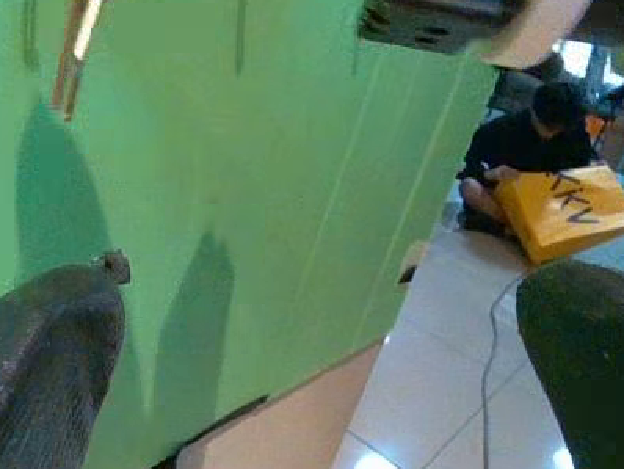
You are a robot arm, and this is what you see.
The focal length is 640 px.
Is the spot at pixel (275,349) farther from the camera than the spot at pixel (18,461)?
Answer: yes
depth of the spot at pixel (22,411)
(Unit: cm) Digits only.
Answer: 6.4
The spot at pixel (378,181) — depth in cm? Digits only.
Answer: 44.3
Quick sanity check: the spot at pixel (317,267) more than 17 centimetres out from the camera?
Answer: yes
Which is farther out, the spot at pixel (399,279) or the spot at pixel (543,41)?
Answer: spot at pixel (399,279)
